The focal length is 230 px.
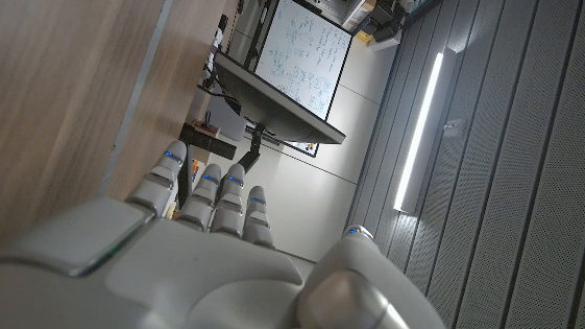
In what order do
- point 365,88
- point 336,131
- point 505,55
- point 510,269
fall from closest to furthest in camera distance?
point 336,131 < point 510,269 < point 505,55 < point 365,88

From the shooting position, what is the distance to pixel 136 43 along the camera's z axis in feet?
0.668

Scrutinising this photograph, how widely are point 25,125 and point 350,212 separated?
8.368 ft

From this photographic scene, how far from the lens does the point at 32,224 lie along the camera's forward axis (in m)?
0.140

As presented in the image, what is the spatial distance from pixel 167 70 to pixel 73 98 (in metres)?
0.169

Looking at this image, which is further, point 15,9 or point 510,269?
point 510,269

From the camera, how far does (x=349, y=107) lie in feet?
8.417

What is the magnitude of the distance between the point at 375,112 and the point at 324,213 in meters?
1.163

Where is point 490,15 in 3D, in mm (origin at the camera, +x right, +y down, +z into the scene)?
(1380, -963, 1820)

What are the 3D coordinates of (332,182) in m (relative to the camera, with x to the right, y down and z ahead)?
(0.406, 0.180, 2.490)

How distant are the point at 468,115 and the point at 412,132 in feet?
1.508

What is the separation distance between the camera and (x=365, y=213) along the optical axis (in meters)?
2.287

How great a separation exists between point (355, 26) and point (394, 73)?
629mm

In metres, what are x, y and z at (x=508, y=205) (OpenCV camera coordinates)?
(1.110, 0.201, 1.302)

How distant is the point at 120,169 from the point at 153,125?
81 millimetres

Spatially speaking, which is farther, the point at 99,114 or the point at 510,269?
the point at 510,269

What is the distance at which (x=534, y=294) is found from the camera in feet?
3.586

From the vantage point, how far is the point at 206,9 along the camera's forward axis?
1.289ft

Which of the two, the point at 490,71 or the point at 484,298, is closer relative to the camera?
the point at 484,298

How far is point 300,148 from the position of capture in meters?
2.175

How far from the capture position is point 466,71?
1826 mm

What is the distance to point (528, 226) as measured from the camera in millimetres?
1200

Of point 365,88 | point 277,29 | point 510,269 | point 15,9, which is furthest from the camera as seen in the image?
point 365,88
